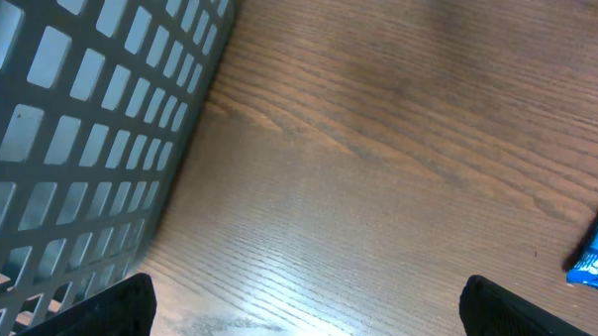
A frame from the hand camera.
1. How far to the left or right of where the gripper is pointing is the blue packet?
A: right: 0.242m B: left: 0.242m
A
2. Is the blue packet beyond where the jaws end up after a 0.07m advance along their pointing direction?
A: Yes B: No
A
